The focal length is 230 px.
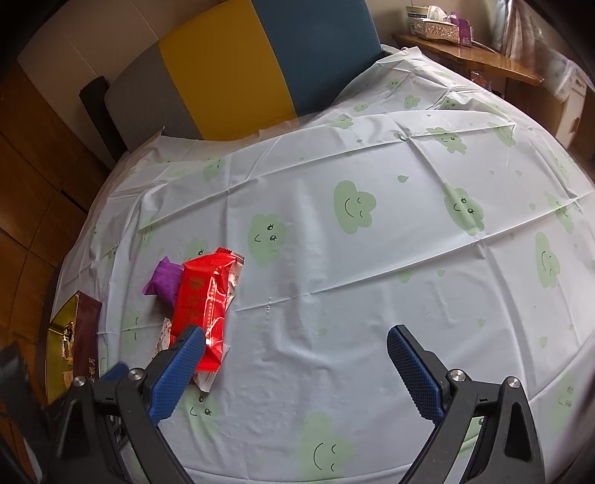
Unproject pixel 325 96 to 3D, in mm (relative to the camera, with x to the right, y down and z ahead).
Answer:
(103, -567, 644)

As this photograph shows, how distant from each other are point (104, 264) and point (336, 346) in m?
0.436

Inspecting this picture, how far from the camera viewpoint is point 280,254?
22.5 centimetres

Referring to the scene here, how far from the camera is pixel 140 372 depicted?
6.4 cm

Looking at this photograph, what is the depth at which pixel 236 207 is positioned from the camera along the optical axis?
0.271m

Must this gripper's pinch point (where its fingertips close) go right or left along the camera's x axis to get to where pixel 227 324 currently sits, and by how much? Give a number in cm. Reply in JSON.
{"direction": "left", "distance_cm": 6.6}

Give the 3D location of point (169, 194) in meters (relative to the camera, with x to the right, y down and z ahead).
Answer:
(-0.217, -0.113, 0.340)

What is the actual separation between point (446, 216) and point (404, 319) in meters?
0.114

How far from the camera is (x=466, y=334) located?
140 millimetres

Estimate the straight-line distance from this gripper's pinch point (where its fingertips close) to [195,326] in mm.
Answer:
58

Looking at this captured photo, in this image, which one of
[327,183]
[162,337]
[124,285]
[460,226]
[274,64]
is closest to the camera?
[460,226]

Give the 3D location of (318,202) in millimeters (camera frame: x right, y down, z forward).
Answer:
(24, -62, 240)

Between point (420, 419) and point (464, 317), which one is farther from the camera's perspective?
point (464, 317)

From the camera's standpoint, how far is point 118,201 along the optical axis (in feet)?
1.375

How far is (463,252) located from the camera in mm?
169

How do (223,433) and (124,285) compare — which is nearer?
(223,433)

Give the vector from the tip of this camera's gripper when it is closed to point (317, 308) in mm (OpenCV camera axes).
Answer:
(17, 4, 61)

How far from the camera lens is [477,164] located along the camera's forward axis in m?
0.201

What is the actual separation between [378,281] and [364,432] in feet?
0.411

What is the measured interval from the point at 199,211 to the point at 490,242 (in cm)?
35.1

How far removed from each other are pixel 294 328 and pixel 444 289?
0.133 m

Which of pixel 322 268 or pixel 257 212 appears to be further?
pixel 257 212

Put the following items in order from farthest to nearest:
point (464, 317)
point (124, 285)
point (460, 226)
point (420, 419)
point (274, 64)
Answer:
point (274, 64)
point (124, 285)
point (460, 226)
point (464, 317)
point (420, 419)

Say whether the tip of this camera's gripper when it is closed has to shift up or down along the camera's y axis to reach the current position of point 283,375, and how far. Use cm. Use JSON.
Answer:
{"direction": "down", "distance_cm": 5.7}

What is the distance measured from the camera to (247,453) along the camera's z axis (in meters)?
0.141

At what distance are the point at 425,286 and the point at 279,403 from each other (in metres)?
0.154

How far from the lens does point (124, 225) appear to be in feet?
1.161
